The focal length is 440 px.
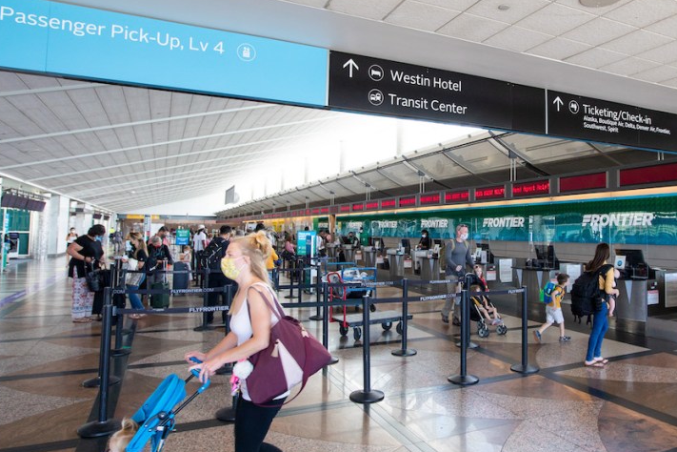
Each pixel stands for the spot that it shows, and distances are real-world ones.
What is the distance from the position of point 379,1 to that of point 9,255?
2727 centimetres

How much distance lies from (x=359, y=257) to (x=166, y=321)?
10.4 meters

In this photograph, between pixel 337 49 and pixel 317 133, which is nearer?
pixel 337 49

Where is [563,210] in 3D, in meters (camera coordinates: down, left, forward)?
(-0.48, -6.94, 13.20)

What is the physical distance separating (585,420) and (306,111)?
7.98 m

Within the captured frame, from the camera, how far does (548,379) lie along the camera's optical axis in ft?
17.0

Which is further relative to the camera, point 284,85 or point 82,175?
point 82,175

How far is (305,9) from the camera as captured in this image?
4.24 meters

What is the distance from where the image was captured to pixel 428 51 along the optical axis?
5.11 meters

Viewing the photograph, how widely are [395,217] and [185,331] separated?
15011mm

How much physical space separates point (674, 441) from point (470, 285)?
466cm

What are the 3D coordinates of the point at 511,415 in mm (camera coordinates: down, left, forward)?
(1818, -1672, 4099)

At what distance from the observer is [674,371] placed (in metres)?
5.46

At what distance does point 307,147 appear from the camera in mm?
18187

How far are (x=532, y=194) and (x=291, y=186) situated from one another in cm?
2162

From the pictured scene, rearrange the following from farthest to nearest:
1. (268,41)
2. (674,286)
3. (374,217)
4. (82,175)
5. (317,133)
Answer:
(374,217) → (82,175) → (317,133) → (674,286) → (268,41)

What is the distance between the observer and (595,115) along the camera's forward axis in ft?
20.4

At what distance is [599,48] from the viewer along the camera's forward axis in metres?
4.88

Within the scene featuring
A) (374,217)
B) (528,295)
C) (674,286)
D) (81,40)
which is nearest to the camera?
(81,40)

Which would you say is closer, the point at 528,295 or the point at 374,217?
the point at 528,295

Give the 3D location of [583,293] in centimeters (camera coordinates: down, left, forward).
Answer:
(92, -337, 584)

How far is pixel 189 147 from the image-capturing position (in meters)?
13.3

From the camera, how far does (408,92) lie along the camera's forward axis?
17.2ft
